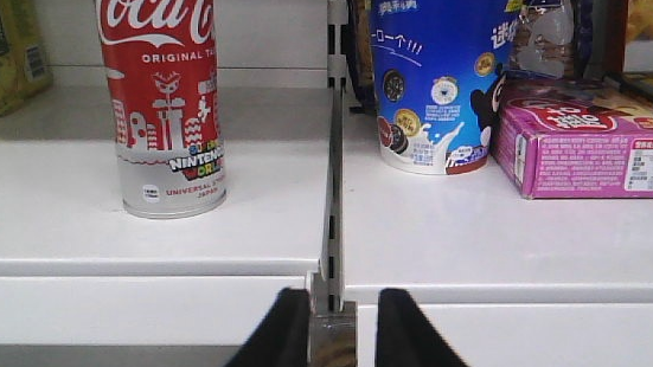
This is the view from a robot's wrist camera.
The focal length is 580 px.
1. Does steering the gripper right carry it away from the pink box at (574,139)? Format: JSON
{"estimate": false}
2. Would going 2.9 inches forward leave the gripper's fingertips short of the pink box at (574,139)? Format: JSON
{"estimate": true}
